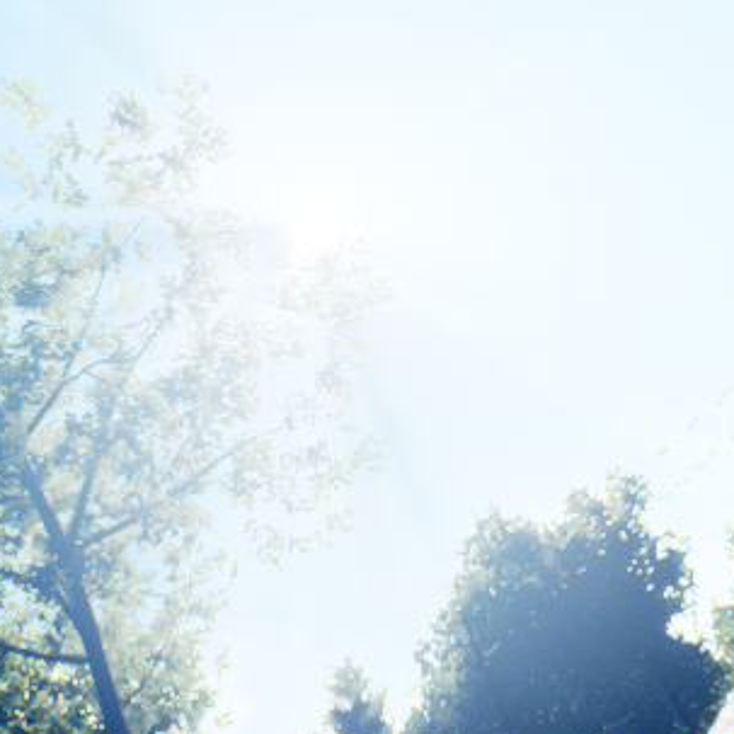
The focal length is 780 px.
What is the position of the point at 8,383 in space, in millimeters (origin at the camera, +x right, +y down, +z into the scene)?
(-7805, 322, 17031)

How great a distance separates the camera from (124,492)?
2420 cm

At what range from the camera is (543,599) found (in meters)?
77.4

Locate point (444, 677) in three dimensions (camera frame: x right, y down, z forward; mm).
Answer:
(7139, 28236, 74036)

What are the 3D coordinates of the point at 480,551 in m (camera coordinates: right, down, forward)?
(11.71, 18.65, 81.56)

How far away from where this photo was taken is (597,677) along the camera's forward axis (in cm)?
7198

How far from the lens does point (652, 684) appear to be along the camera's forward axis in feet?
230

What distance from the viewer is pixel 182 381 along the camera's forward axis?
18838mm

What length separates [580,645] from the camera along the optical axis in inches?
2626

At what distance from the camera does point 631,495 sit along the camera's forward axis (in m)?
76.8

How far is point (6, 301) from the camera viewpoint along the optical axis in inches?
737

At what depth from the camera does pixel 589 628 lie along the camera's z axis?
65.5 metres
